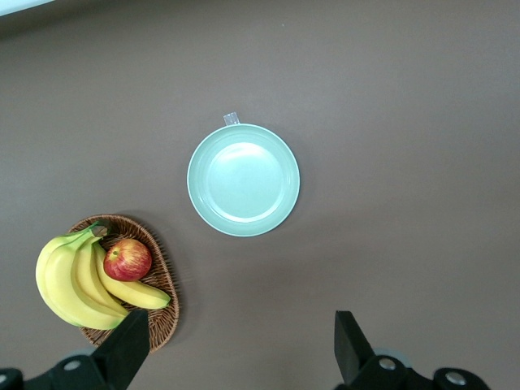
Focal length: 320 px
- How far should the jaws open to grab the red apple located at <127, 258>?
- Close to 3.1 inches.
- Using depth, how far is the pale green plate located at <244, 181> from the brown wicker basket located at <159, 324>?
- roughly 12.6 inches
